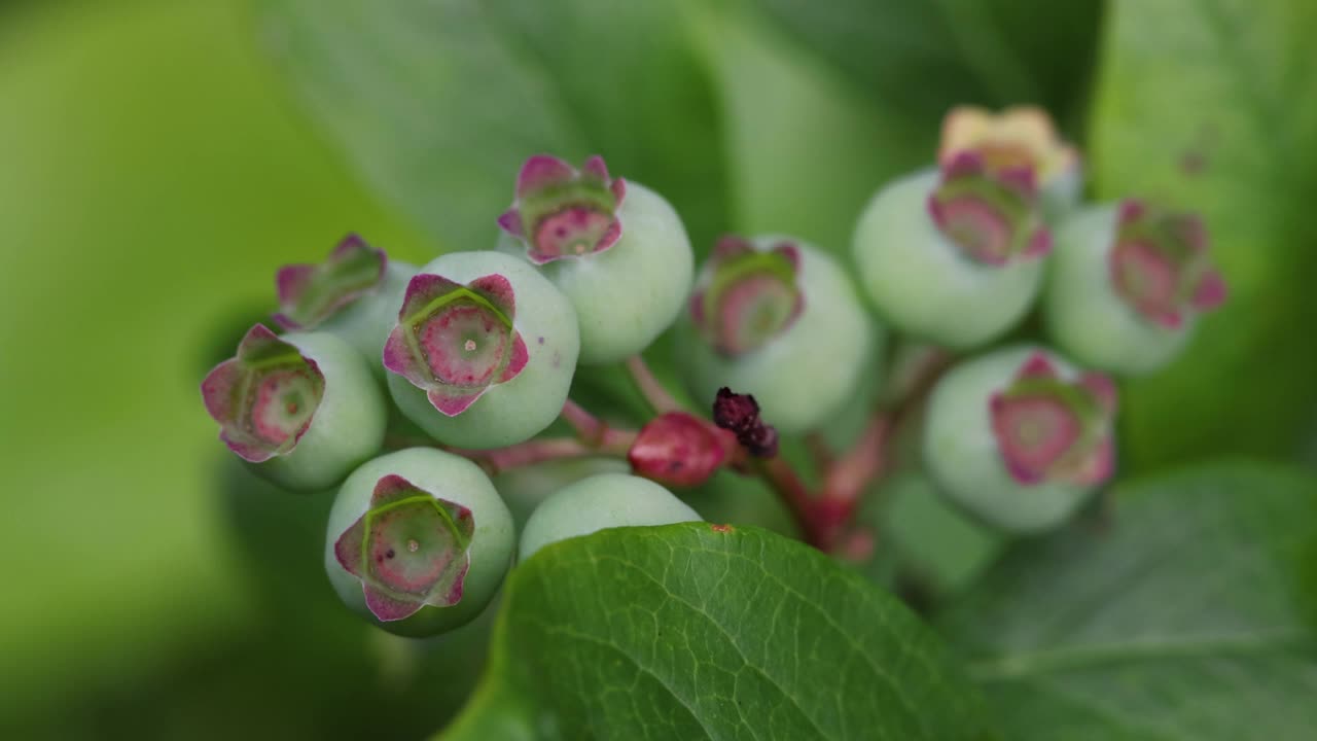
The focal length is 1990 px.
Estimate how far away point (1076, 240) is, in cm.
12.5
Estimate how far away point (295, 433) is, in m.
0.102
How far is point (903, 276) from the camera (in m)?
0.120
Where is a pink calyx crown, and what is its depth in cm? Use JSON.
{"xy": [456, 339], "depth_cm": 9.7}
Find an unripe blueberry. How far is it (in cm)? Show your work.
Position in the image: (601, 252)
Edge pixels: (527, 160), (664, 328)
Apparent size = √((664 - 527)² + (328 - 160)²) = 217 px
Real size ≈ 1.2 cm
Distance from the camera = focal length × real size / apparent size = 1990 × 1.2 / 217 = 11.0 cm
